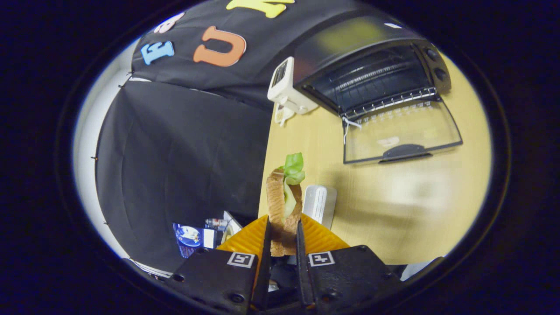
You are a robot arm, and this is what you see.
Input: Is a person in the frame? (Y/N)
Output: N
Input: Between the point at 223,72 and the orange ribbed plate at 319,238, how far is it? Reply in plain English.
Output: It comes to 873 mm.
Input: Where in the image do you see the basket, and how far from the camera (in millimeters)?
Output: I can't spot any basket.
